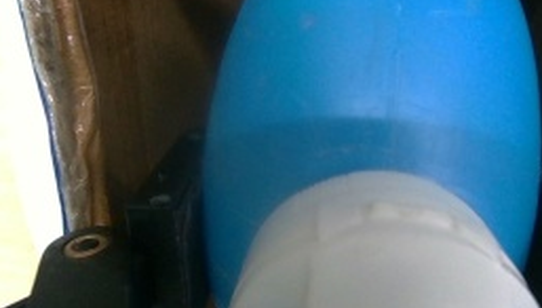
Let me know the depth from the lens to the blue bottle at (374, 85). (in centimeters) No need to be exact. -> roughly 7 cm
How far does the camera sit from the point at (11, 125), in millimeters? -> roughly 290 mm
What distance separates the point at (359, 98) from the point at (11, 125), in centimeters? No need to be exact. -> roughly 28 cm
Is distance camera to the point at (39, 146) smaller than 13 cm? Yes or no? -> no
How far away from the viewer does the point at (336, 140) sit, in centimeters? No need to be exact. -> roughly 7 cm
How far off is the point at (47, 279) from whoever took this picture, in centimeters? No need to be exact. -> roughly 7 cm
